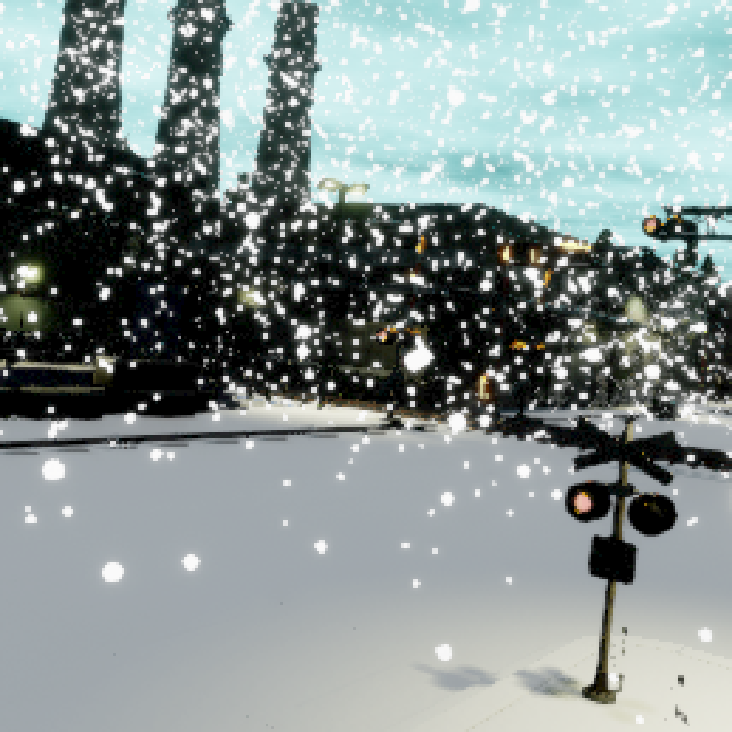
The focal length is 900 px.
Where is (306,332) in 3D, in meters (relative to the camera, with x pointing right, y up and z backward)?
(-0.79, 0.45, -11.63)

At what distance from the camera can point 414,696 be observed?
9.81 meters

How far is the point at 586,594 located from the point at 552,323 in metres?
43.9

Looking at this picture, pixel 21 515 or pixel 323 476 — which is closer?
pixel 21 515

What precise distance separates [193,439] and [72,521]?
11348 mm

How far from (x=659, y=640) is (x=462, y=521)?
7.09m

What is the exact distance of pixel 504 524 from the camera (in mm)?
19856

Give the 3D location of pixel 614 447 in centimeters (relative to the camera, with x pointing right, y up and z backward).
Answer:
(255, -84, -951)

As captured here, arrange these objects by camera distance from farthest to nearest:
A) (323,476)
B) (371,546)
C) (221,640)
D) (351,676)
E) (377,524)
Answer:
(323,476), (377,524), (371,546), (221,640), (351,676)

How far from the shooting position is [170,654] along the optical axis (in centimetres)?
1017

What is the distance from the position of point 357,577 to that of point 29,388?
53.7 ft

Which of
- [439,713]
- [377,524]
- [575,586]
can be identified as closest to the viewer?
[439,713]

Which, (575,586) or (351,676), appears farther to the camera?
(575,586)

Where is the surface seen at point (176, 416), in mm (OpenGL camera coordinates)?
(-6443, -1690, -30319)

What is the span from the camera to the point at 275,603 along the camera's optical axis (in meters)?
12.5

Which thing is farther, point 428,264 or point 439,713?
point 428,264

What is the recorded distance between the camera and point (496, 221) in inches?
1941

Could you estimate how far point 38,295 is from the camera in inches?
1169

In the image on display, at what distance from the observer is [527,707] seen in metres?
9.21

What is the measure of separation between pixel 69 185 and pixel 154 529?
27975 millimetres

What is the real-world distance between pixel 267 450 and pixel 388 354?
64.1 feet

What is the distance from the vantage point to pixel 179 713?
8731mm

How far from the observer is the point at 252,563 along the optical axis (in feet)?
47.0
